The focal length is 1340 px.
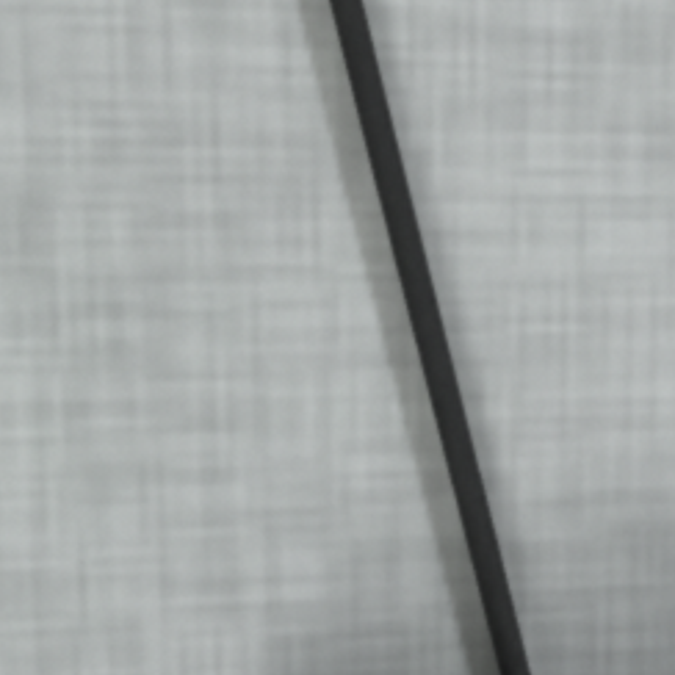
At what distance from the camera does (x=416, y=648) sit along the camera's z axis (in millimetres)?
138

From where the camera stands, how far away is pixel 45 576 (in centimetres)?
13.4

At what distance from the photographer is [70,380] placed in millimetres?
133

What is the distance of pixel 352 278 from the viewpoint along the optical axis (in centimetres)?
13.5

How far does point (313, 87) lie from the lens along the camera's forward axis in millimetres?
133
